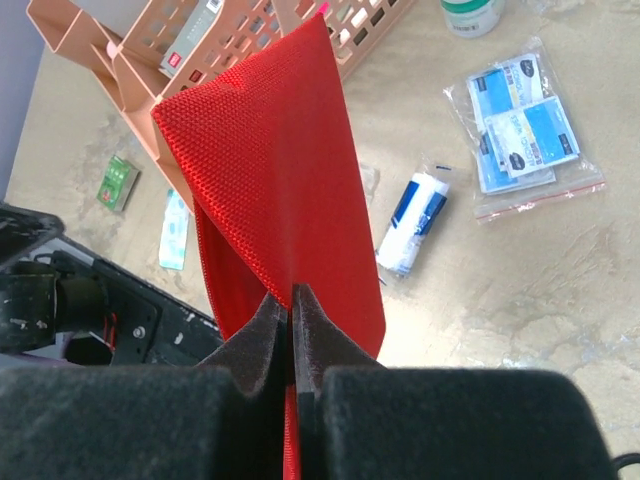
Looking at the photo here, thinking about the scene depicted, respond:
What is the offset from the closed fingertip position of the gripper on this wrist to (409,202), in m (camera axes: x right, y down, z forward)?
(0.081, -0.047, 0.203)

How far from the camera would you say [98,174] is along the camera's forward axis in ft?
1.768

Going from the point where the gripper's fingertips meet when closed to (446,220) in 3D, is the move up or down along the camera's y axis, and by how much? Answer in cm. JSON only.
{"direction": "up", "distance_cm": 3.4}

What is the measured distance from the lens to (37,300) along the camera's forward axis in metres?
0.402

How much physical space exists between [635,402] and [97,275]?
1.761ft

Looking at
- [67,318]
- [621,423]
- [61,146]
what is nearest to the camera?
[621,423]

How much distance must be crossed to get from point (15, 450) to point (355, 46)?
40.1 cm

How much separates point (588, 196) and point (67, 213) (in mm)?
583

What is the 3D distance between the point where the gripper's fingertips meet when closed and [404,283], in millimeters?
245

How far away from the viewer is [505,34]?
358 millimetres

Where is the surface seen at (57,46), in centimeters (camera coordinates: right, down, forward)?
(-29.3, -21.6, 46.6)

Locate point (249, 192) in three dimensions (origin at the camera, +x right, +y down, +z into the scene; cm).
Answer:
(-1.8, -1.2, 11.0)

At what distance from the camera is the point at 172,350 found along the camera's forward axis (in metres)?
0.469

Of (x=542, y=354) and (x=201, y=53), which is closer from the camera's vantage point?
(x=542, y=354)

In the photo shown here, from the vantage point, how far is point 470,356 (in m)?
0.355

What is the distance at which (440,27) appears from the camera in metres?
0.380

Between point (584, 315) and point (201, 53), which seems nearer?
point (584, 315)

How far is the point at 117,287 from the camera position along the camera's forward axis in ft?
1.646

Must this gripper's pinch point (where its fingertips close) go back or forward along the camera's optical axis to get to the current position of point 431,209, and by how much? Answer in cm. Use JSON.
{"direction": "forward", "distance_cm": 19.9}

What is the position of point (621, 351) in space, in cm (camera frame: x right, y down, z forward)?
(21.3, 7.9, 31.6)

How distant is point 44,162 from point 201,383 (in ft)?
2.235

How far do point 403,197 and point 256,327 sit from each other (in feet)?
0.902

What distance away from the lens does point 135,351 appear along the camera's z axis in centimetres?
48.5

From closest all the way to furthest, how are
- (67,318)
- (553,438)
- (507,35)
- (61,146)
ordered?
(553,438)
(507,35)
(67,318)
(61,146)

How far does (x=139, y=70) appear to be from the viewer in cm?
41.0

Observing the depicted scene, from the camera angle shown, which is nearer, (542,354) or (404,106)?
(542,354)

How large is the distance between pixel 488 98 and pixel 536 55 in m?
0.045
